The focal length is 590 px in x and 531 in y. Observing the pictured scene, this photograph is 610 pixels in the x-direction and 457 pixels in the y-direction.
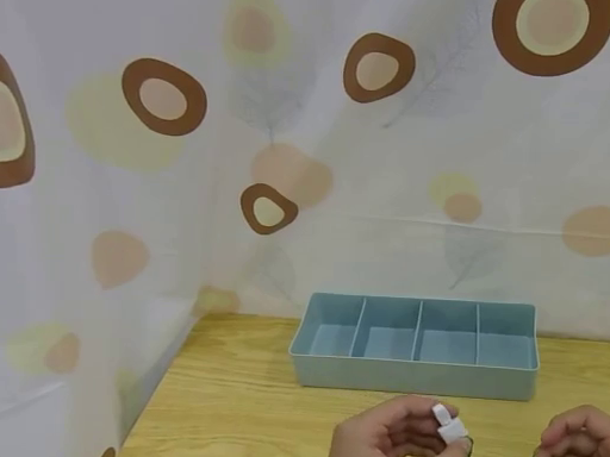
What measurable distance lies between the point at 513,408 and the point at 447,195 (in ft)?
0.942

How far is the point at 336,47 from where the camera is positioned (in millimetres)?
562

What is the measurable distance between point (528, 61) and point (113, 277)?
0.476 m

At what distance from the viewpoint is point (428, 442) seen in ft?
1.456

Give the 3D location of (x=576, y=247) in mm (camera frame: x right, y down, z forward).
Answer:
(301, 21, 621)

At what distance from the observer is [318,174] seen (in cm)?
65.8

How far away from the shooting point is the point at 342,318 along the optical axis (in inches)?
31.48

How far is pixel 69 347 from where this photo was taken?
554mm

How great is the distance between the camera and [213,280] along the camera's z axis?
2.643 feet

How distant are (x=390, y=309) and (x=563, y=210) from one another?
268 millimetres

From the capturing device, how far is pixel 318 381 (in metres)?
0.704

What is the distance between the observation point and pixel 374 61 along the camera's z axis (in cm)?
54.9

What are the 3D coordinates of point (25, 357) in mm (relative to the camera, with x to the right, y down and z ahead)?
(-227, 121, 538)

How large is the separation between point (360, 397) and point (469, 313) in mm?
178

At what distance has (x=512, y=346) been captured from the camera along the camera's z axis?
70.6 cm

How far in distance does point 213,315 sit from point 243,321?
0.060 m

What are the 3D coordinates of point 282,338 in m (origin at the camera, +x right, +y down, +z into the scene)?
(-0.030, 0.160, 0.787)
